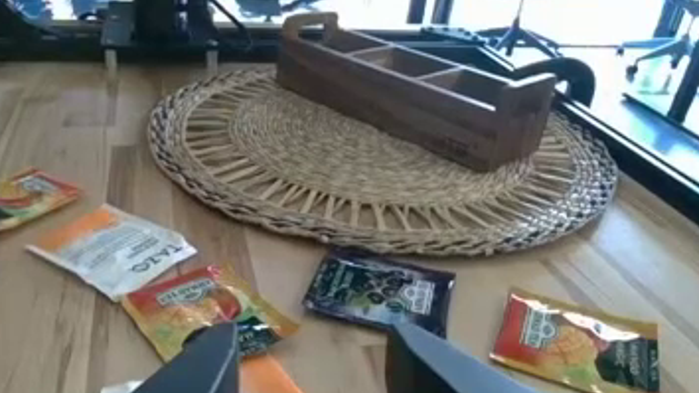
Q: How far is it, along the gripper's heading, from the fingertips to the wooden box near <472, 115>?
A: 15.1 inches.
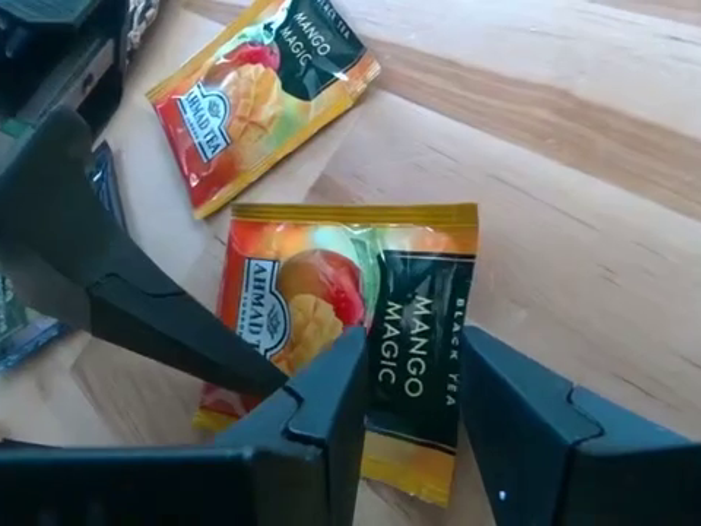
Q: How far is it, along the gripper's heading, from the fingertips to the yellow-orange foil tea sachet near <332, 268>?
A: 0.9 inches.
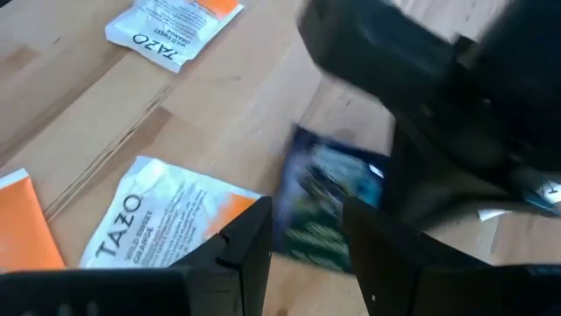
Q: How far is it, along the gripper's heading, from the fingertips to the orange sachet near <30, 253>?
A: 0.7 inches.
